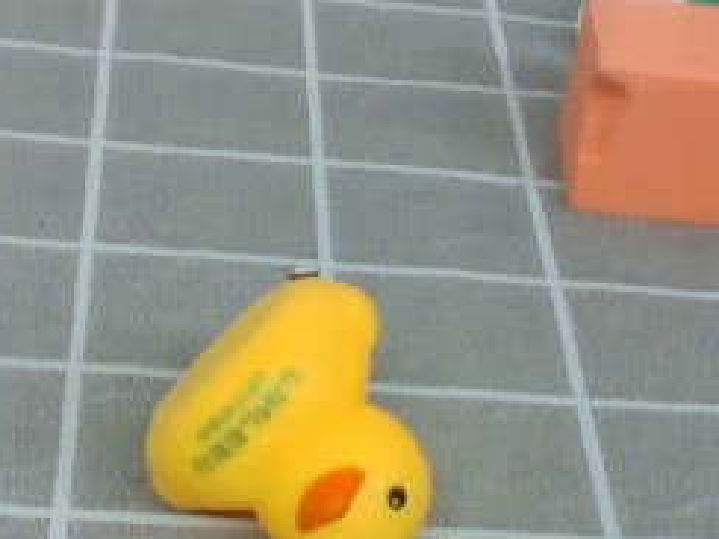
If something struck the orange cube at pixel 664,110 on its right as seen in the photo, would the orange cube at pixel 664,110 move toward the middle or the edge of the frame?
the middle
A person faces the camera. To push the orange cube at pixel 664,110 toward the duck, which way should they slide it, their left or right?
right
